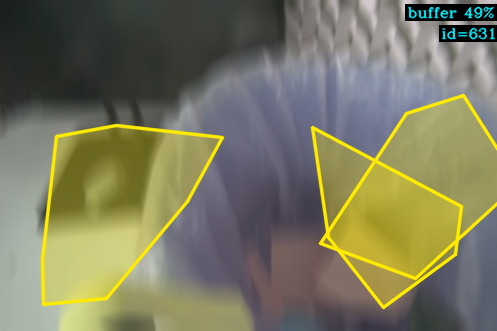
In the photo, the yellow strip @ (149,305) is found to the left of the gripper.
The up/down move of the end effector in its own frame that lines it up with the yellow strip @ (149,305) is 6 millimetres up.
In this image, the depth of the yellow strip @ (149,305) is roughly 89 millimetres.
